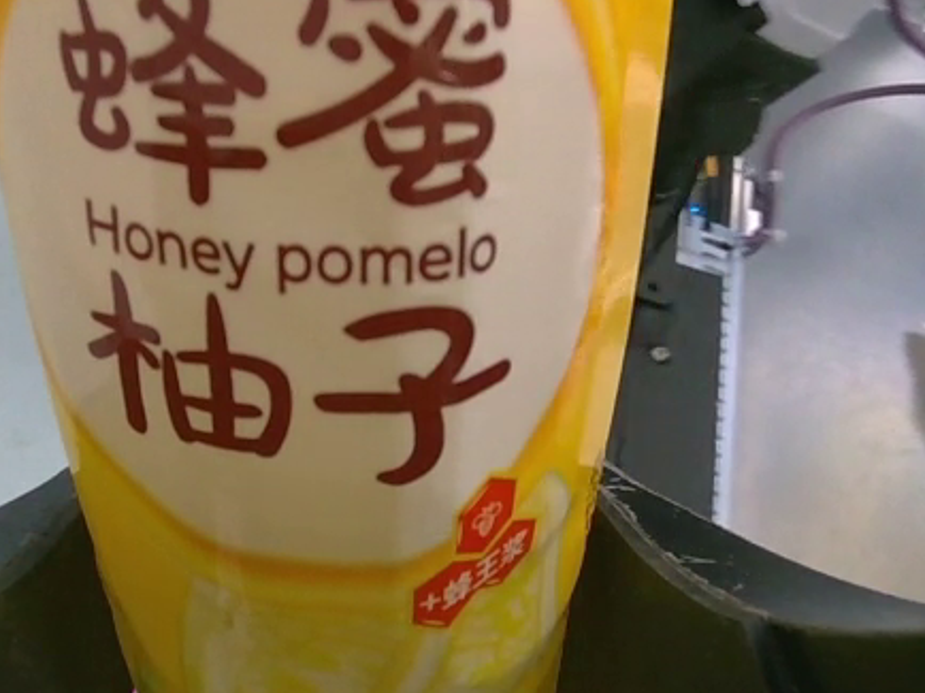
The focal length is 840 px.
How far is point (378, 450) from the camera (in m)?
0.07
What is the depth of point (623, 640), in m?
0.09
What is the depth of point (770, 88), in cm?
41.7
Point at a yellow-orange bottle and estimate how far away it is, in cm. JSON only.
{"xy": [322, 73], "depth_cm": 5.7}
